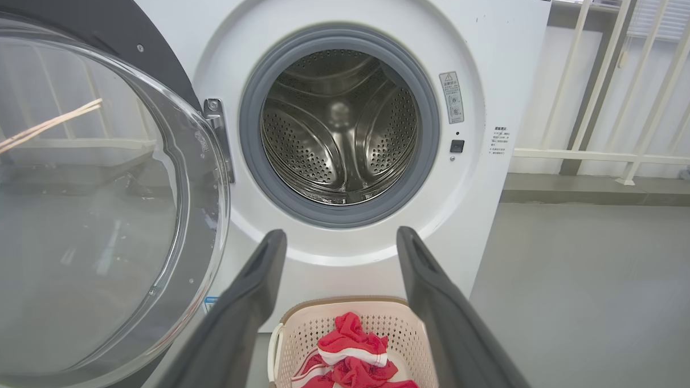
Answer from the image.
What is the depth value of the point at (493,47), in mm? 407 millimeters
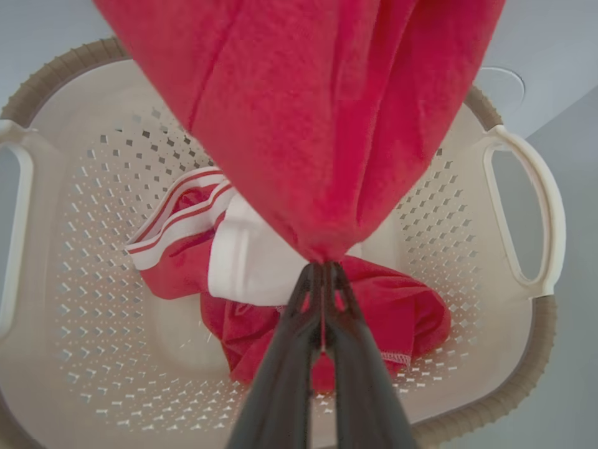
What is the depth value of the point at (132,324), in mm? 245 millimeters
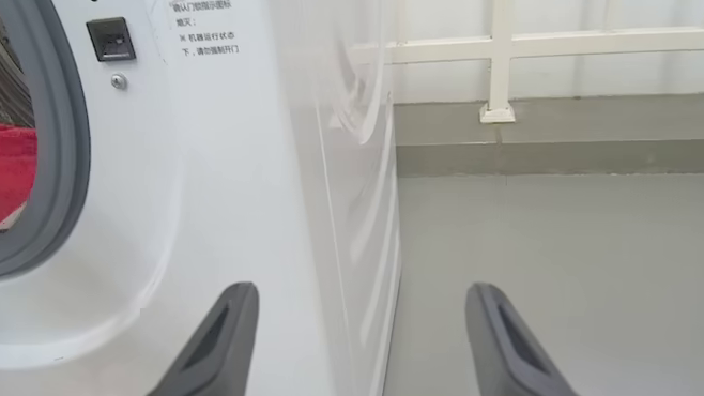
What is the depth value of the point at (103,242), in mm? 364 millimeters
